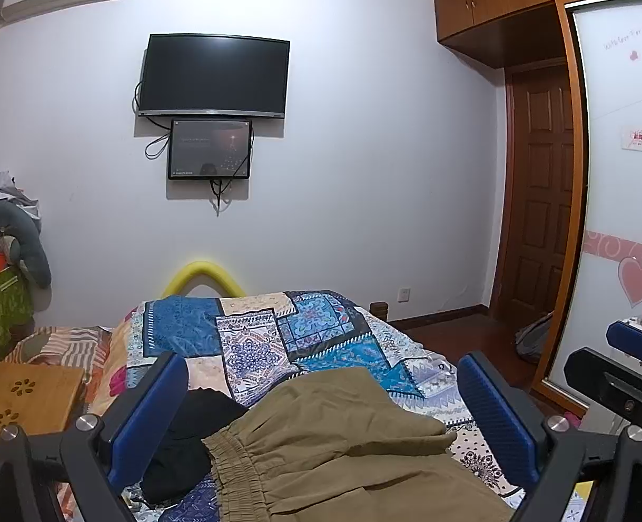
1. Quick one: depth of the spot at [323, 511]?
around 0.9 feet
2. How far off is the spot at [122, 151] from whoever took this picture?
around 4.3 feet
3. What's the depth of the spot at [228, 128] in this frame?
around 4.6 feet
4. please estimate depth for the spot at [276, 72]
around 4.6 feet
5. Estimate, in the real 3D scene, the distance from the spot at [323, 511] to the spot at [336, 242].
around 5.3 feet
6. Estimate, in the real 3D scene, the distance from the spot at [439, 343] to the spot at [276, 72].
around 6.2 feet
